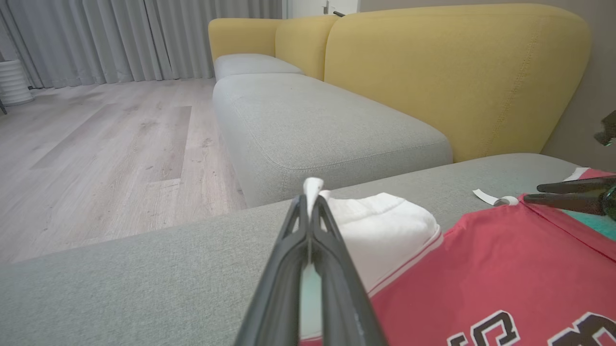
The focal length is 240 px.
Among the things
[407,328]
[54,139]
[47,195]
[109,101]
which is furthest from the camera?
[109,101]

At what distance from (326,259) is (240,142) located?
65.8cm

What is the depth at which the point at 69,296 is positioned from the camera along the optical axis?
203mm

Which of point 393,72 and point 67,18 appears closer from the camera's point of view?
point 393,72

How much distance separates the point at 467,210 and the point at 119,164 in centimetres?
139.9

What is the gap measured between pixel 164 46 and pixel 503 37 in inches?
133.27

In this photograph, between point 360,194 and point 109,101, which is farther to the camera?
point 109,101

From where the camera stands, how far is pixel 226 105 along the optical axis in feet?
3.050

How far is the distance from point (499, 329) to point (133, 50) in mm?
3716

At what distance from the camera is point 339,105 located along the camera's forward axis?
2.511 ft

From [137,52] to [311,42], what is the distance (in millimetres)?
2414

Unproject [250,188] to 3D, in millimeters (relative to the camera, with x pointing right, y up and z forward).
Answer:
(-144, -13, 595)

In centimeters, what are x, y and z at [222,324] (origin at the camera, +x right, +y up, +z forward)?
(-6.7, -11.1, 18.1)

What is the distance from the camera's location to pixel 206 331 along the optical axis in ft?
0.579

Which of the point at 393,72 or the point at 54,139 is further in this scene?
the point at 54,139

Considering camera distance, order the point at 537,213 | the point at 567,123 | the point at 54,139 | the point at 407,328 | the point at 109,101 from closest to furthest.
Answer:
the point at 407,328, the point at 537,213, the point at 567,123, the point at 54,139, the point at 109,101

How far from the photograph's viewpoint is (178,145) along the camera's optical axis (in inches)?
52.08

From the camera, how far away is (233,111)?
828mm

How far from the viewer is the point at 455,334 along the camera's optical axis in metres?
0.171

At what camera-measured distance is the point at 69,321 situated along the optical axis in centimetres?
18.2

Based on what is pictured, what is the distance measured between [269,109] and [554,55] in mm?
737

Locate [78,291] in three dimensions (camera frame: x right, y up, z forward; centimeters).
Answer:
(-21.4, -10.2, 20.8)

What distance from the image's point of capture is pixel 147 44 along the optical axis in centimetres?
268.5
